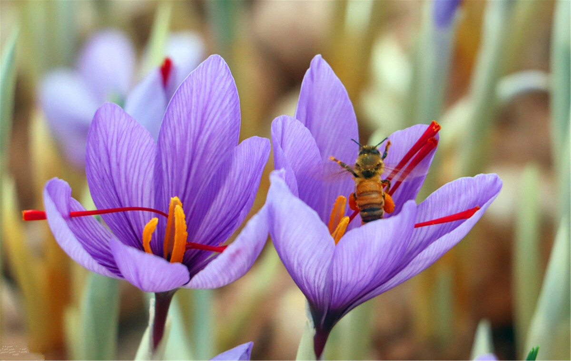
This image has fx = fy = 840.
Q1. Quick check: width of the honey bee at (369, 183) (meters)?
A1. About 0.006 m

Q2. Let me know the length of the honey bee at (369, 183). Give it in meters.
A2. About 0.012 m

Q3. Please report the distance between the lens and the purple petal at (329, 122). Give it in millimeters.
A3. About 142 mm

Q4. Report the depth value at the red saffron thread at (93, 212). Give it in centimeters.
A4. About 12.9 cm

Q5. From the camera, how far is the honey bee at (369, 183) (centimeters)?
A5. About 13.8 cm

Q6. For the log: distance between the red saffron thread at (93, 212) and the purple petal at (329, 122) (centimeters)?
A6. About 4.2 cm

